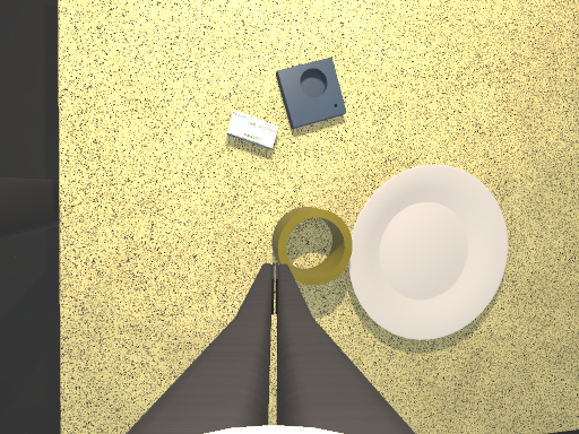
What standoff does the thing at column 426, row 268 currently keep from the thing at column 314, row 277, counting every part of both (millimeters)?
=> 6 mm
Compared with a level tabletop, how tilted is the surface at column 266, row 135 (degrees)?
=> 0 deg
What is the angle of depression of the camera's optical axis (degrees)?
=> 77 deg
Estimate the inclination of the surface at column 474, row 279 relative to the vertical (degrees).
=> 71 deg
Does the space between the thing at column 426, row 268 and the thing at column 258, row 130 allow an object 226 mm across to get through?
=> No
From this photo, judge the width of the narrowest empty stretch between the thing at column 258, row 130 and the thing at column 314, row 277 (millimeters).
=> 86 mm
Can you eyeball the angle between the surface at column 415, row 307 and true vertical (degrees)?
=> 72 deg
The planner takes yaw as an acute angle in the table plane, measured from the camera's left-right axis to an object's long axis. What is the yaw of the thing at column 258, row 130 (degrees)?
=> 17 deg
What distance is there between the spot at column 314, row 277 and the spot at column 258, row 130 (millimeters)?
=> 199 mm
